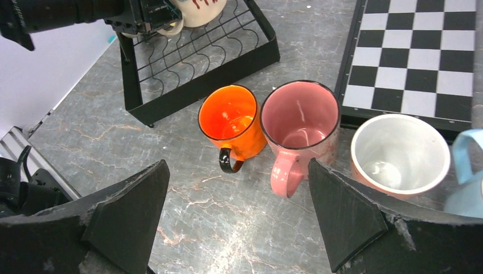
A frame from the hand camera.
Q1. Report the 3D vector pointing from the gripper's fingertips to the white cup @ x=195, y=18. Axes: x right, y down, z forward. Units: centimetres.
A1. (-6.9, -20.4, 23.7)

